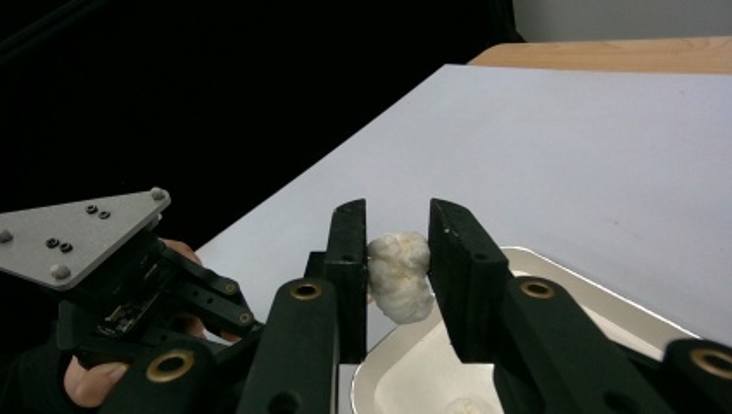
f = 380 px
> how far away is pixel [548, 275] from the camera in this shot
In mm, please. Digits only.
231
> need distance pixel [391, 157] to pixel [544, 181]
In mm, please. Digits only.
191
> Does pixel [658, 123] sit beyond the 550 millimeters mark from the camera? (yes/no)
No.
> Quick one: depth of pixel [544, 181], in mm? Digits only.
305
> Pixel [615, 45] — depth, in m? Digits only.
0.426
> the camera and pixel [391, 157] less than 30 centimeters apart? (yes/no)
No.
